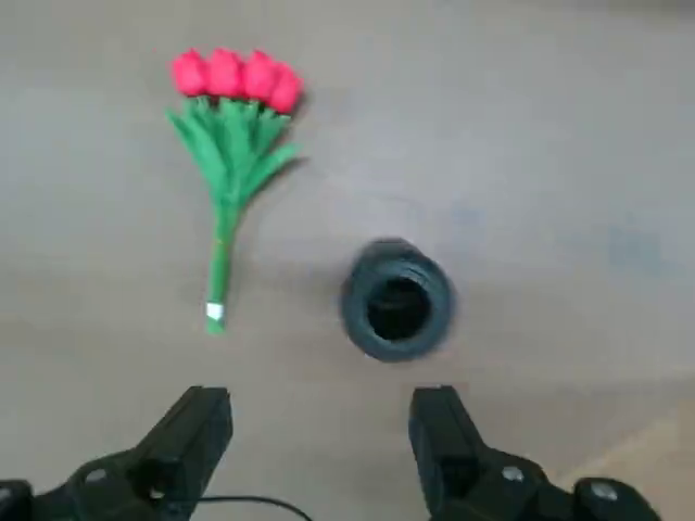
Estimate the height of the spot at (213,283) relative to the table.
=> It's 0.020 metres up.
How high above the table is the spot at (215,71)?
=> Its height is 0.086 metres.
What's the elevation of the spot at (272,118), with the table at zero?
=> It's 0.031 metres up.
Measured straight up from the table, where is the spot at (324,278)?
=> It's 0.000 metres up.
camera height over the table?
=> The camera is at 0.523 metres.
